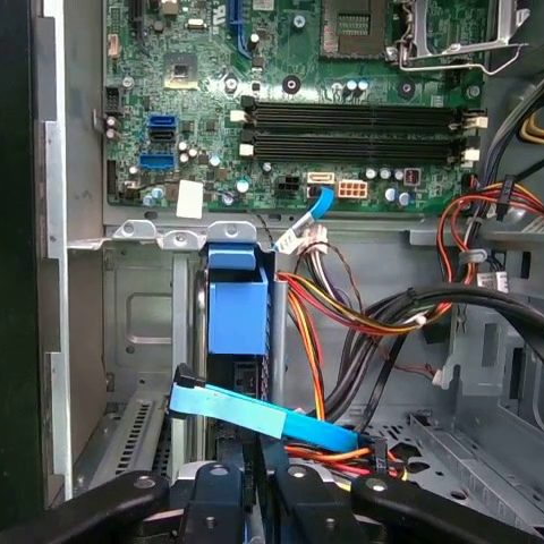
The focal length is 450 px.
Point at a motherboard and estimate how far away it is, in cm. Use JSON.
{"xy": [269, 102], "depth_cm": 29.4}
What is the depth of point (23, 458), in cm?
15.3
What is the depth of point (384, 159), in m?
0.30
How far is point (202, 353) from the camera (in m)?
0.17
